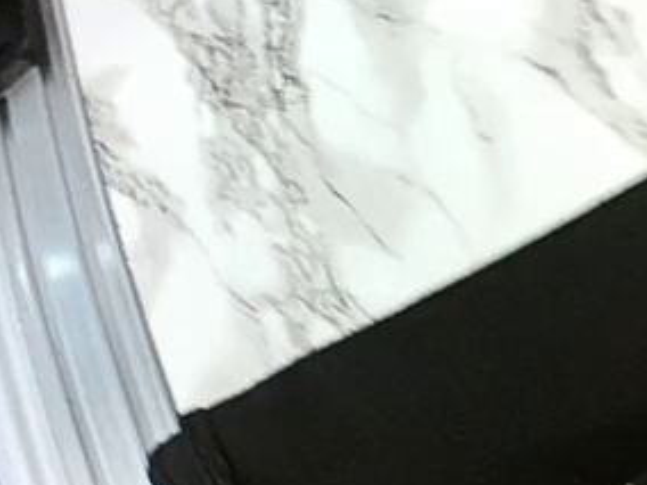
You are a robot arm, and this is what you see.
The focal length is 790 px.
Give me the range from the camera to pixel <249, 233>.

Approximately 23.8 cm.

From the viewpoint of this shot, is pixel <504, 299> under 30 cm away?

yes

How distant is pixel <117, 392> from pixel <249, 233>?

I get 7.6 cm.

